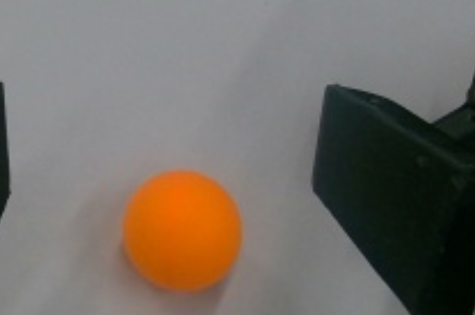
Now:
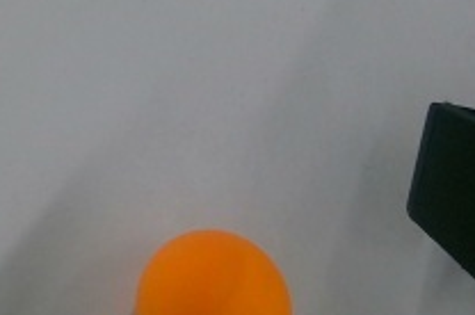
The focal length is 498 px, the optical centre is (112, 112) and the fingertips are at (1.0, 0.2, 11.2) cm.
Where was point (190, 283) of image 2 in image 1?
[164, 209]
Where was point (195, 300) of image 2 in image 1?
[167, 220]
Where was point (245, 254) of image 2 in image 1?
[208, 189]
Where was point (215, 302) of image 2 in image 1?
[184, 224]
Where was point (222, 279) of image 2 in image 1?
[189, 207]
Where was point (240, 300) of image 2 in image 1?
[201, 219]
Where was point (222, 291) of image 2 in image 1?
[189, 216]
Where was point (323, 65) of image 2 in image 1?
[280, 49]
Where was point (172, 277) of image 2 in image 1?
[151, 206]
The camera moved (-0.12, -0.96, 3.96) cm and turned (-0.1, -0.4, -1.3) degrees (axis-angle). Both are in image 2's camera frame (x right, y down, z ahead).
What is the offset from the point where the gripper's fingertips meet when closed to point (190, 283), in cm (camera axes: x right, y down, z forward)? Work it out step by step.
Same point in image 1: (164, 209)
Lens distortion: small
Without the rotation = (164, 209) rotated by (0.1, 0.4, 1.3) degrees = (165, 209)
Shift in y = 209 - 283 = -74 px
Pixels from centre = 209 - 112 = 97 px
Depth = (focal length * move down - pixels from centre * move ahead) / shift = (498 * (-0.96) - 97 * 3.96) / (-74) = (-478.08 - 384.12) / (-74) = -862.2 / (-74) = 11.7 cm
Right of the camera = (x - centre x) * depth / focal length = (190 - 112) * 11.7 / 498 = 1.8 cm
Down from the camera = (y - centre y) * depth / focal length = (283 - 112) * 11.7 / 498 = 4.0 cm
Offset = (right, down, depth) - fingertips = (1.8, 4.0, 11.7) - (1.0, 0.2, 11.2) = (0.8, 3.8, 0.5) cm
Is that point where the fingertips would close? no
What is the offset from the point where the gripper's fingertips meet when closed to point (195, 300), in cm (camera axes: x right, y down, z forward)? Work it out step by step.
Same point in image 1: (167, 220)
Lens distortion: small
Without the rotation = (167, 220) rotated by (0.1, 0.4, 1.3) degrees = (168, 220)
Shift in y = 220 - 300 = -80 px
Pixels from centre = 220 - 112 = 108 px
Depth = (focal length * move down - pixels from centre * move ahead) / shift = (498 * (-0.96) - 108 * 3.96) / (-80) = (-478.08 - 427.68) / (-80) = -905.76 / (-80) = 11.3 cm
Right of the camera = (x - centre x) * depth / focal length = (195 - 112) * 11.3 / 498 = 1.9 cm
Down from the camera = (y - centre y) * depth / focal length = (300 - 112) * 11.3 / 498 = 4.3 cm
Offset = (right, down, depth) - fingertips = (1.9, 4.3, 11.3) - (1.0, 0.2, 11.2) = (0.9, 4.1, 0.1) cm
Is that point where the fingertips would close? no
